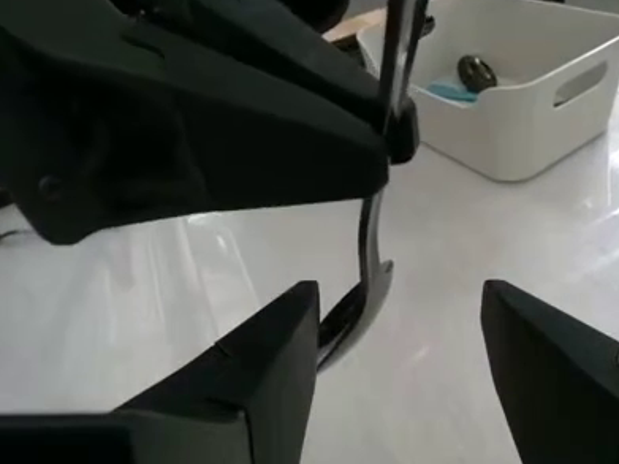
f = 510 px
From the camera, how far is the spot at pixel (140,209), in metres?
Approx. 0.119 metres
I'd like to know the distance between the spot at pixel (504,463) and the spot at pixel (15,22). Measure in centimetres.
Approx. 23.8 centimetres
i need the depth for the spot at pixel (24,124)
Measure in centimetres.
Approx. 10.6 centimetres
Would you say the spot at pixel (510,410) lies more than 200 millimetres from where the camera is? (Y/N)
N
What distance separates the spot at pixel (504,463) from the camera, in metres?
Approx. 0.227 metres
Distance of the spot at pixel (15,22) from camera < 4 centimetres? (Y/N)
N
